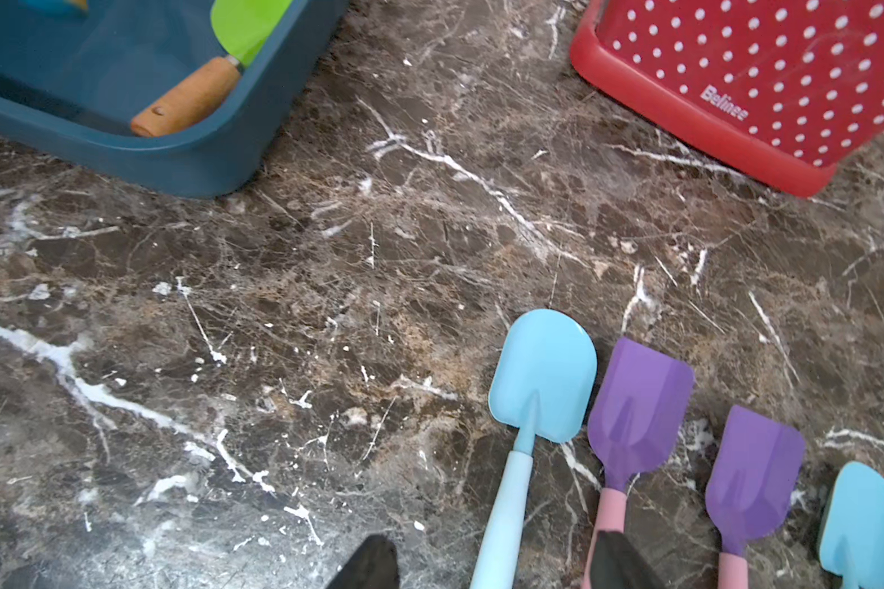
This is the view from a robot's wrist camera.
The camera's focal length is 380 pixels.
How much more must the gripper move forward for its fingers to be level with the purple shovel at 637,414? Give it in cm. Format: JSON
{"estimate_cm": 16.2}
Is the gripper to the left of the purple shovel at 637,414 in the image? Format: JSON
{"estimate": true}
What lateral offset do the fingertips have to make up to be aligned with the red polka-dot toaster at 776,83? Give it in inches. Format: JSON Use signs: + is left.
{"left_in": -8.8}
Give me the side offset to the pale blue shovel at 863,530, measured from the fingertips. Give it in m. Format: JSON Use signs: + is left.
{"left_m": -0.287}
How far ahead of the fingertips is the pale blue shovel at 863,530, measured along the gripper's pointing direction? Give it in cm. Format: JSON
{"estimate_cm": 14.2}
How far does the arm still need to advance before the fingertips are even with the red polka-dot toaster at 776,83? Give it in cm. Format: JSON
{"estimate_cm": 29.4}
